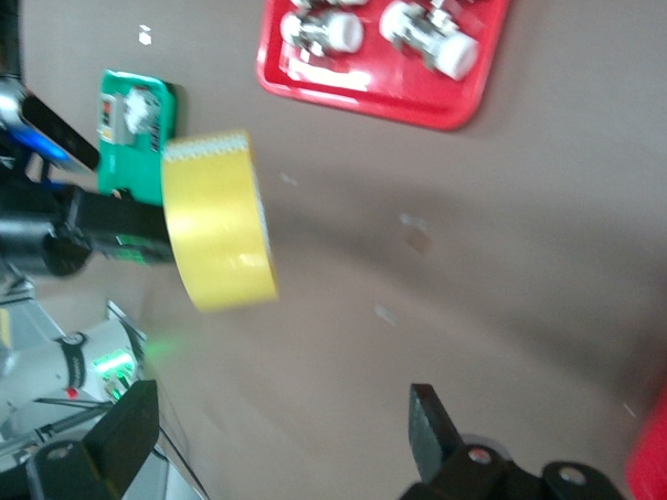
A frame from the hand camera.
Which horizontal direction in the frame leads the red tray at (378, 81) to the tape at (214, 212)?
Left.
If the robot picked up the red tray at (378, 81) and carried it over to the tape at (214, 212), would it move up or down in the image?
Down.
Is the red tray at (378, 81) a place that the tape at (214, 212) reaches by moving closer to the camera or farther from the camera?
Farther.
